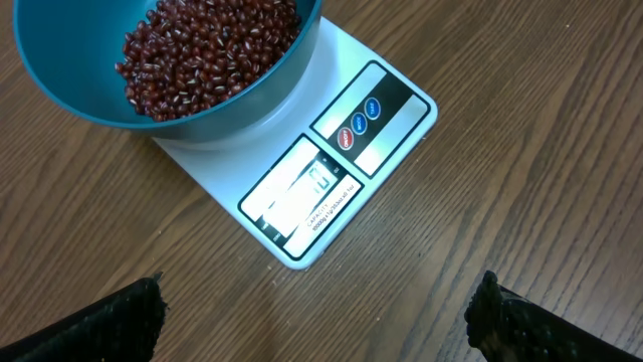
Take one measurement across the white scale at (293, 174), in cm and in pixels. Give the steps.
Actual span: about 15.1 cm
Edge pixels: (227, 210), (374, 53)
Apparent span = sqrt((374 - 227)^2 + (210 - 53)^2) = 215 px
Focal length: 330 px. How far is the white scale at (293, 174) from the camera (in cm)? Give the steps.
Distance from the camera = focal length * actual span / apparent span = 330 * 15.1 / 215 = 23.2 cm
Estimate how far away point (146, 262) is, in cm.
23.6
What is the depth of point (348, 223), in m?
0.229
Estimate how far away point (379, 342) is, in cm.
20.9
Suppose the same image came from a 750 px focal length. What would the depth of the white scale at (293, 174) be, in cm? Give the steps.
Distance from the camera = focal length * actual span / apparent span = 750 * 15.1 / 215 = 52.7 cm
